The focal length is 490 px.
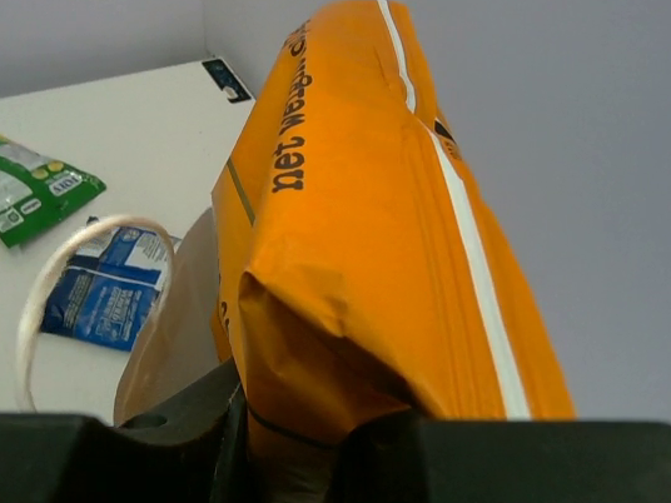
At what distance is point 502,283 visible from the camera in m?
0.086

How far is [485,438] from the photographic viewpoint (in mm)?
33

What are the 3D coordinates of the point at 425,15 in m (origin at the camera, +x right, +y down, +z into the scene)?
(0.078, -0.205, 0.437)

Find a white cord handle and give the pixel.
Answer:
[29,315]

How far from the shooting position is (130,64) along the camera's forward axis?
2.550ft

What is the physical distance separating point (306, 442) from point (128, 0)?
31.37 inches

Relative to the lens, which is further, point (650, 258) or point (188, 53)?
point (188, 53)

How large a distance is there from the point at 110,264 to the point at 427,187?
464 millimetres

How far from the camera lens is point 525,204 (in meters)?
0.412

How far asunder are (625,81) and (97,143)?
593 mm

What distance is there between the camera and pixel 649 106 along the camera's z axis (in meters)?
0.309

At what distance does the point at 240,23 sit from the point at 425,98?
0.683 meters

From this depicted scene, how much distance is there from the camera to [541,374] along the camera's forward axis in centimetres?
7.8

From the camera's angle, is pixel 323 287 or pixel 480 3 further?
pixel 480 3

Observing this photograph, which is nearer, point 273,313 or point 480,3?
point 273,313

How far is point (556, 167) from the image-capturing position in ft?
1.237

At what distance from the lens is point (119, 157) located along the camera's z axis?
2.075 ft

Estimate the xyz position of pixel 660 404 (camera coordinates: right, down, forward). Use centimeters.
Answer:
(24.3, 11.5, 36.2)
